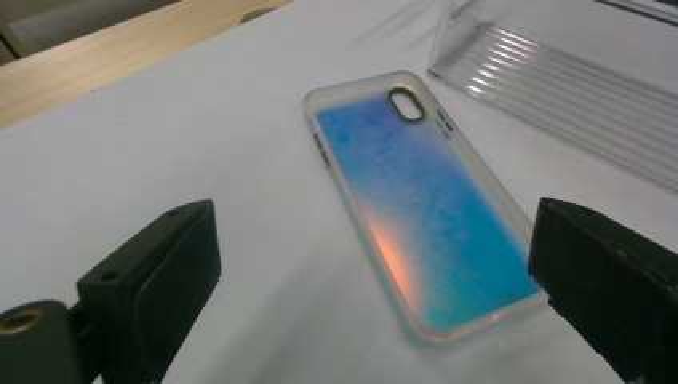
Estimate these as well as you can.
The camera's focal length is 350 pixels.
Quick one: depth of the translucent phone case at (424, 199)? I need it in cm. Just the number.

17

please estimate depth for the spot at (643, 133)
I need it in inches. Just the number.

8

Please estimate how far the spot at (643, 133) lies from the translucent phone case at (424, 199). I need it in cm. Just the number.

15

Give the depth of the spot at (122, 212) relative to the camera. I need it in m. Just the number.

0.15

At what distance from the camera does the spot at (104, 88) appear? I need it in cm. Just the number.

20

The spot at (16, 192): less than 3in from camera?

nope

